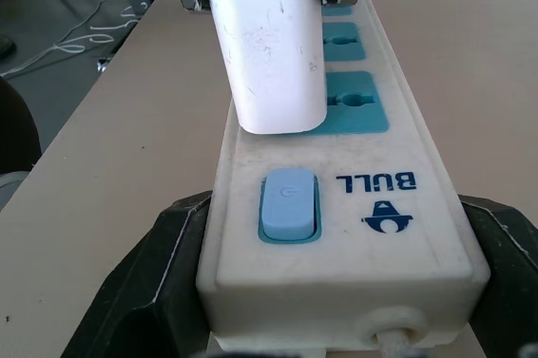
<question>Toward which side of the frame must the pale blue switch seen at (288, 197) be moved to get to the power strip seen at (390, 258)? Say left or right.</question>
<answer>right</answer>
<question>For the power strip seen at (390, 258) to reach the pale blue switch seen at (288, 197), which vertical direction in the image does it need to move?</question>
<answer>up</answer>
